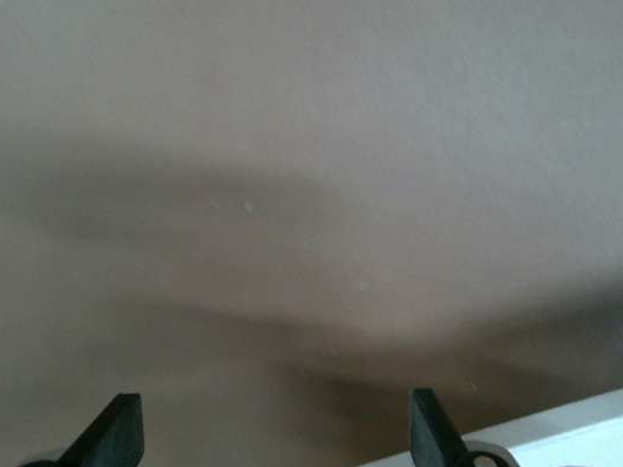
What distance separates the point at column 29, row 87 from the camera? (Unit: inches) 7.6 inches
What distance separates the point at column 48, row 139 from the camera? (Unit: inches) 7.8 inches
What distance separates the point at column 342, row 224 from the camera? (Unit: inches) 8.3 inches
What distance separates the point at column 583, row 34 from the camera? (Unit: inches) 7.6 inches
What distance separates the point at column 550, row 224 from the camera? (Unit: inches) 8.3 inches
What distance separates the point at column 434, row 34 from the camera? (Unit: inches) 7.6 inches
Depth to the point at column 499, row 147, please. (Unit: inches) 8.0 inches
